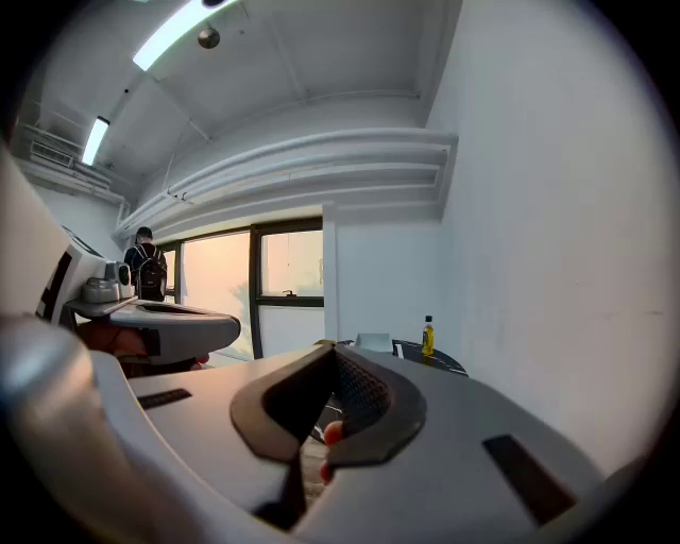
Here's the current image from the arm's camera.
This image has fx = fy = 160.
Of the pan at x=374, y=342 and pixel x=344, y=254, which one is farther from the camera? pixel x=344, y=254
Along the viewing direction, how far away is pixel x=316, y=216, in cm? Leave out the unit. 169.3
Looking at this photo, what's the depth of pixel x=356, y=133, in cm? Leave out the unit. 85.4
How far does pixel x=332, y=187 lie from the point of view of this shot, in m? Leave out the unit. 1.442
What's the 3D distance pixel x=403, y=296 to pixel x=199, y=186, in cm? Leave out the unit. 226.2
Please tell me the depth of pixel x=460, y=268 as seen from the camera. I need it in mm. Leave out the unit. 990
